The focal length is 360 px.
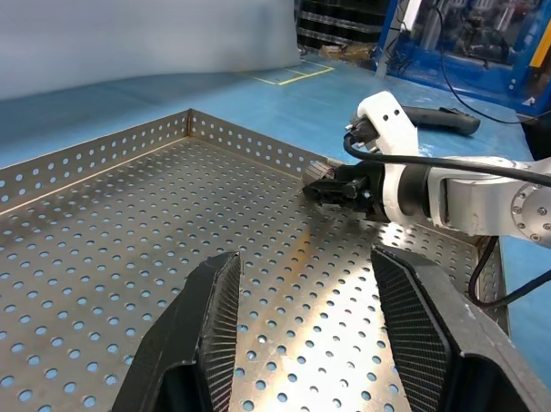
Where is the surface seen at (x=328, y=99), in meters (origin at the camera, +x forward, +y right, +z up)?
(0.844, 0.125, 0.251)

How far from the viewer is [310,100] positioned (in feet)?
2.66

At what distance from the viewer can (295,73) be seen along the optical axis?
101.9cm

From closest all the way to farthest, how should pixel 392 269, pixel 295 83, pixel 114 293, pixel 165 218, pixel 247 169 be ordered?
pixel 392 269
pixel 114 293
pixel 165 218
pixel 247 169
pixel 295 83

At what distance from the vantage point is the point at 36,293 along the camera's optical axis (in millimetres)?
246

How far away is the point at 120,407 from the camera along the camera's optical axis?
0.06 meters

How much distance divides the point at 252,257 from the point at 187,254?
56mm

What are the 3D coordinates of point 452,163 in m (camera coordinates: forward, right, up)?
(0.271, 0.134, 0.032)

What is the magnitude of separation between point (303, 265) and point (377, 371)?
10.8 cm

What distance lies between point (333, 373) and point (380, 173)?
18.6cm

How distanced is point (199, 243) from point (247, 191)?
11.3cm

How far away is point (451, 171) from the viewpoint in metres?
0.29

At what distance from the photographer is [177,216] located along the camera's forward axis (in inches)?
13.79

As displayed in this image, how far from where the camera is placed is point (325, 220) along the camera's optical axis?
0.39 metres

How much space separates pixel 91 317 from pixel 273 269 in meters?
0.14

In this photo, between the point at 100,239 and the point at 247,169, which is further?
the point at 247,169

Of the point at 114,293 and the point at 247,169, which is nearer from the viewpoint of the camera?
the point at 114,293

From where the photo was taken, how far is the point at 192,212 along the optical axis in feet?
1.17

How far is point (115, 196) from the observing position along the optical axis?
0.36m

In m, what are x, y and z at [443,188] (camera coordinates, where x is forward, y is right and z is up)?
(0.298, 0.140, 0.015)

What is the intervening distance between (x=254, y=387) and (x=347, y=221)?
21.9cm

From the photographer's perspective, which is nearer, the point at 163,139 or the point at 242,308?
the point at 242,308

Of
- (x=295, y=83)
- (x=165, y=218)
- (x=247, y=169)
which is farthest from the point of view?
(x=295, y=83)
